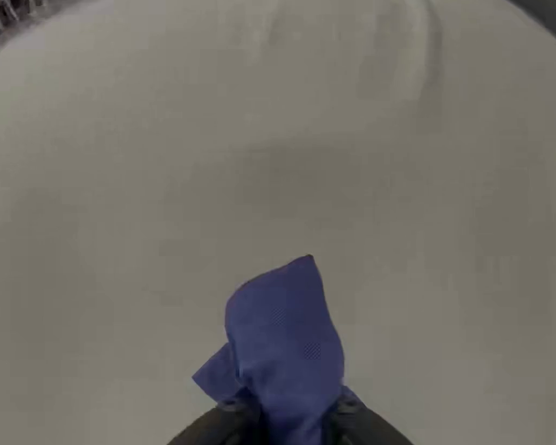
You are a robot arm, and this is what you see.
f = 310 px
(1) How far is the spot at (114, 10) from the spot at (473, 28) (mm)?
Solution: About 600 mm.
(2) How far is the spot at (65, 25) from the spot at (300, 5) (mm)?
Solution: About 439 mm.
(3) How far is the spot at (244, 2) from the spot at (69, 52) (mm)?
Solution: About 296 mm.
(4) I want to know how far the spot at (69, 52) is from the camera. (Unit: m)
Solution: Close to 0.389 m.
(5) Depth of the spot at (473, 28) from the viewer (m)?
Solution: Maybe 0.364 m.
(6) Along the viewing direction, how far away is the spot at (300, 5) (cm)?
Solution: Approximately 37.9 cm.
